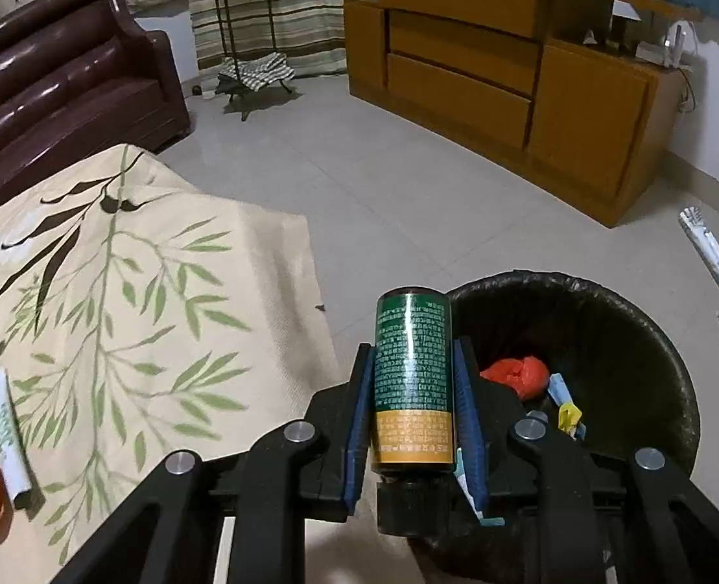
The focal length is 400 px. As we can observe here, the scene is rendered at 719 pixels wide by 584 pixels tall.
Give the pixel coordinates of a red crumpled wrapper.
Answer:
(512,375)

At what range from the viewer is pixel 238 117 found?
1.754 meters

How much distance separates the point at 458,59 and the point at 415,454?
1338 millimetres

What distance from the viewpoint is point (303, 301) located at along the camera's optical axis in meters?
0.230

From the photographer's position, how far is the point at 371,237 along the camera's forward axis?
1097 mm

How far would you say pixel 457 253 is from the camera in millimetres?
1024

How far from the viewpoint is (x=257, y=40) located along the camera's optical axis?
170.1 centimetres

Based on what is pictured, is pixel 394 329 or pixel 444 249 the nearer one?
pixel 394 329

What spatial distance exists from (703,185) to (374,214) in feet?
4.104

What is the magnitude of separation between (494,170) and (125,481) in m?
1.346

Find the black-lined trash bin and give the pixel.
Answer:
[655, 341]

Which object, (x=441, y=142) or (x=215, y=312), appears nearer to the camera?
(x=215, y=312)

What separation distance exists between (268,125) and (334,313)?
1117 millimetres

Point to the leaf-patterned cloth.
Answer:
(147, 275)

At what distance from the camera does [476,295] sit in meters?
0.322

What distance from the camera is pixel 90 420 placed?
0.487ft

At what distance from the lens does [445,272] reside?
0.983 metres

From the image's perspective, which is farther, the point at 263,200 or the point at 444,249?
the point at 263,200

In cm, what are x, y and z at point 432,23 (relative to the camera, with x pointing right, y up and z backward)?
(22.2, 90.1, -110.3)

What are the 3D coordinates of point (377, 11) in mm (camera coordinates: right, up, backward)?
(34, 1080, -1269)
